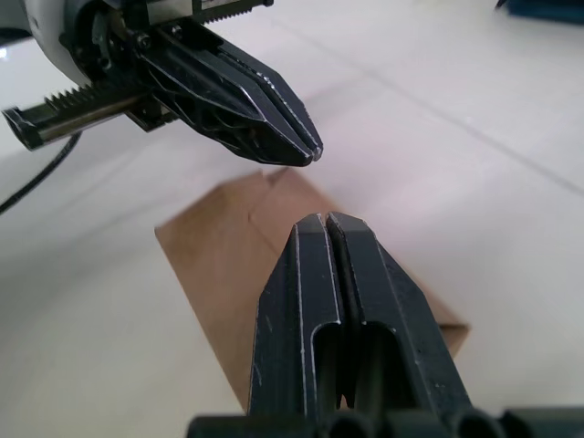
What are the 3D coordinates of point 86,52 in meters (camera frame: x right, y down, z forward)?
(-0.075, -0.060, 0.129)

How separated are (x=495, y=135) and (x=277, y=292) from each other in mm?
252

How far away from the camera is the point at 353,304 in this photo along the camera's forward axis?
2.47 inches

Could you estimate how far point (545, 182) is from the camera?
221mm

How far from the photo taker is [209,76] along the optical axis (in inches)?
4.50

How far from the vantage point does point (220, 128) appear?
0.12m

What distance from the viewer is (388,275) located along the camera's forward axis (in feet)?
0.22

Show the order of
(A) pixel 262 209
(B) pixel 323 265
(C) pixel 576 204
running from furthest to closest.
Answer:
(C) pixel 576 204, (A) pixel 262 209, (B) pixel 323 265

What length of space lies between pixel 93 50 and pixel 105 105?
0.068 ft

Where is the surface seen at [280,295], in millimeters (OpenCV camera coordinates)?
(-2, 14, 65)

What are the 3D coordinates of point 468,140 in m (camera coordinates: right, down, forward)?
(0.128, -0.054, 0.256)

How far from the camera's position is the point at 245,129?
114 millimetres

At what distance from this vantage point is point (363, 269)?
68mm

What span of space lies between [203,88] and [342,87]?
0.751 ft

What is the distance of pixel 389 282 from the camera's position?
0.07 metres

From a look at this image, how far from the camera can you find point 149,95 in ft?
0.45

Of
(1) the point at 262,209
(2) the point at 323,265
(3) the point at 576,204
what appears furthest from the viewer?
(3) the point at 576,204

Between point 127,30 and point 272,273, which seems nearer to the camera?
point 272,273

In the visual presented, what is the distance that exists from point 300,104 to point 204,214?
0.05 m

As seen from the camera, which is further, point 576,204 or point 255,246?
point 576,204
